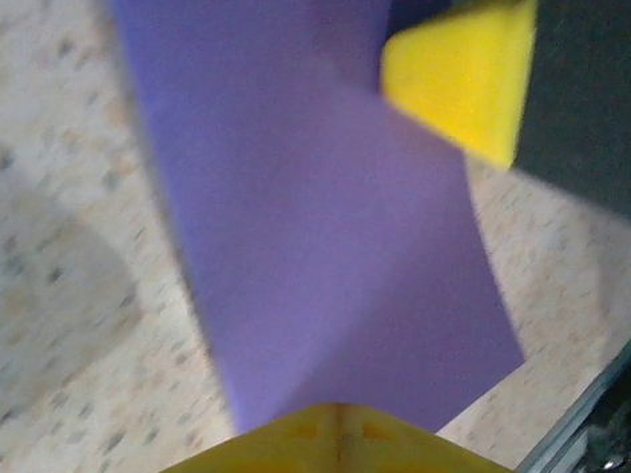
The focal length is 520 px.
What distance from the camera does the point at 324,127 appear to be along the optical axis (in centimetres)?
12.3

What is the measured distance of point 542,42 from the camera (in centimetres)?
10.0

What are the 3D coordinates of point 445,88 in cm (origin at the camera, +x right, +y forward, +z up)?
(2.9, 11.6, 3.3)

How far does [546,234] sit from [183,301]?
0.157 metres

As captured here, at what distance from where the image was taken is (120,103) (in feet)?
0.304

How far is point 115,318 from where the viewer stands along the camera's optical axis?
0.331 feet

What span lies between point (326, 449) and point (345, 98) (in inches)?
3.26

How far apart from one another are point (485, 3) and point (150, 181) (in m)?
0.086

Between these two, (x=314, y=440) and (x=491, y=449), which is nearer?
(x=314, y=440)

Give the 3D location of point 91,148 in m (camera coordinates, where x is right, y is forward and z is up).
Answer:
(-0.039, 0.091, 0.015)

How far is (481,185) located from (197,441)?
0.382ft

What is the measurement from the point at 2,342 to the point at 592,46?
121mm

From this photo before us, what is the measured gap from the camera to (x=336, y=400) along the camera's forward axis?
0.148 metres

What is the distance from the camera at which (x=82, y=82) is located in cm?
8.8

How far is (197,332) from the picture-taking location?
4.45 inches

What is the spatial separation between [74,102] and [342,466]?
0.235 ft

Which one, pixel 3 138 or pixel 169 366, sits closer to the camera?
pixel 3 138

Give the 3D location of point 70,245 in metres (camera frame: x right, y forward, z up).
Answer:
(-0.043, 0.093, -0.002)

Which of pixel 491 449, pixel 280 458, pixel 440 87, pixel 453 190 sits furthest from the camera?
pixel 491 449

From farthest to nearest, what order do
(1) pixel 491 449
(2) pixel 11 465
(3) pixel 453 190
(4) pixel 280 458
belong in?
1. (1) pixel 491 449
2. (3) pixel 453 190
3. (2) pixel 11 465
4. (4) pixel 280 458

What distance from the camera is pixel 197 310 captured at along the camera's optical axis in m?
0.112

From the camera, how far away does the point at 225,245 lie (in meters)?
0.113

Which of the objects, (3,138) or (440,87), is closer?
(3,138)
